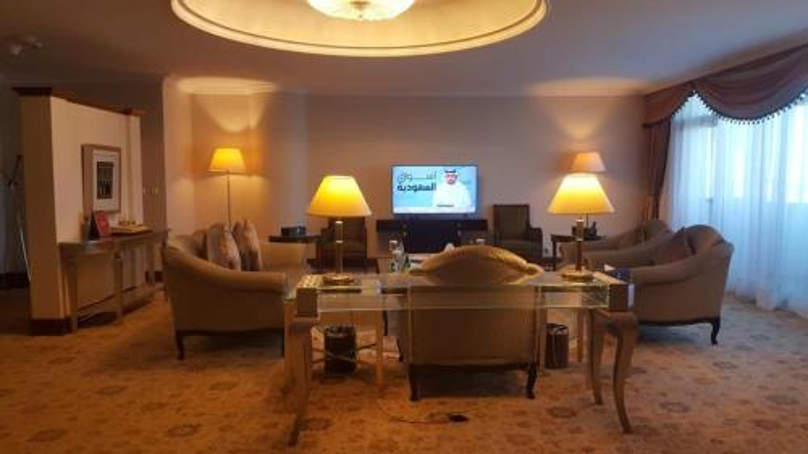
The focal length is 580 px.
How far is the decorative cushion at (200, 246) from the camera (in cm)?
474.6
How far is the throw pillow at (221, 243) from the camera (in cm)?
457.0
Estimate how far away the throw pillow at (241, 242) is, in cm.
496.5
